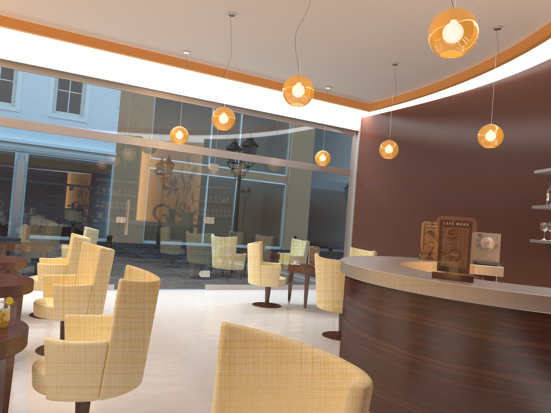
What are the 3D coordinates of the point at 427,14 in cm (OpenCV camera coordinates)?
(182, -230, 571)

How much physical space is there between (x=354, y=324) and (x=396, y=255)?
5796mm

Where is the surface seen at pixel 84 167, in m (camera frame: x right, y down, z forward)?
(-3.14, -0.64, 7.85)

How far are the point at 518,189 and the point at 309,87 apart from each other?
3949 millimetres

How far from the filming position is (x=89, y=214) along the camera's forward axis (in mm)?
7887

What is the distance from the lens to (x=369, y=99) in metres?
9.70

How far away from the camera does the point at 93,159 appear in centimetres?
791

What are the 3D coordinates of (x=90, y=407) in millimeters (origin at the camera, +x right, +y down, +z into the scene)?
(-1287, 1399, 3323)

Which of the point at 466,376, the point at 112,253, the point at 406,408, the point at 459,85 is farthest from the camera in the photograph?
the point at 459,85

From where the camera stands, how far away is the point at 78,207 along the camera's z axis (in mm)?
7808

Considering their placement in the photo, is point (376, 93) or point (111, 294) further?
point (376, 93)

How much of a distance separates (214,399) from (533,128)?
6.34 meters

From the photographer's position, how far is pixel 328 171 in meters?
10.2

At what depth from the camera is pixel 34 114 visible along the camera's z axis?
294 inches

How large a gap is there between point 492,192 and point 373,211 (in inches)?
119

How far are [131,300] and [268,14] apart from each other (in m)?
4.59

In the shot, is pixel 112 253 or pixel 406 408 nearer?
pixel 406 408

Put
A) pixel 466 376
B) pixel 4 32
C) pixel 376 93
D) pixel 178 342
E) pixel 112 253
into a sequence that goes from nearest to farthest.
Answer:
pixel 466 376, pixel 112 253, pixel 178 342, pixel 4 32, pixel 376 93

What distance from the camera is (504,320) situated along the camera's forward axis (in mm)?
2780

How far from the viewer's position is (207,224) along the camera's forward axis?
351 inches

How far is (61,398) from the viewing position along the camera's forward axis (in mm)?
2530

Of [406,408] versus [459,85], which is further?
[459,85]

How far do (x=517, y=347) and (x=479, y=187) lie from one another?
5.21 m
